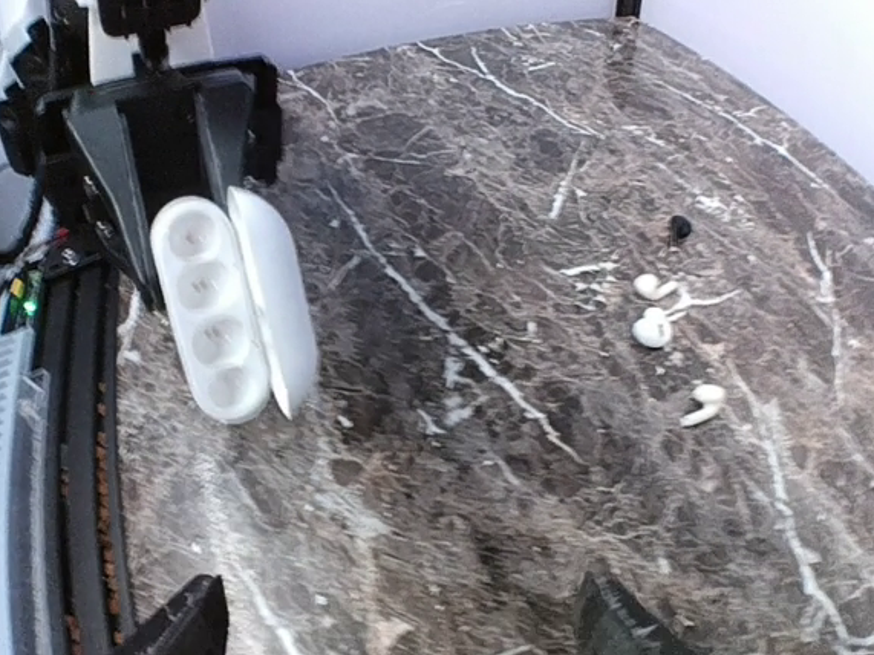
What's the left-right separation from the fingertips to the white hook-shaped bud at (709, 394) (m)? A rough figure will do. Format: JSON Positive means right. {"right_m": 0.17}
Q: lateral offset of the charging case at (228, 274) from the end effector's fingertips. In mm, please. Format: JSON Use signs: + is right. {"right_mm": -46}
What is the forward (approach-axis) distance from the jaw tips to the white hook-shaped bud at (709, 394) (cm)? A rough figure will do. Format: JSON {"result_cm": 16}
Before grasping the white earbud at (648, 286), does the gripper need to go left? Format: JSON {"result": false}
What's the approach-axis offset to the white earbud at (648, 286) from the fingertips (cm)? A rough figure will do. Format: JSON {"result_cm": 23}
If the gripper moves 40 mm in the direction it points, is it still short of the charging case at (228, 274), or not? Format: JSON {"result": true}
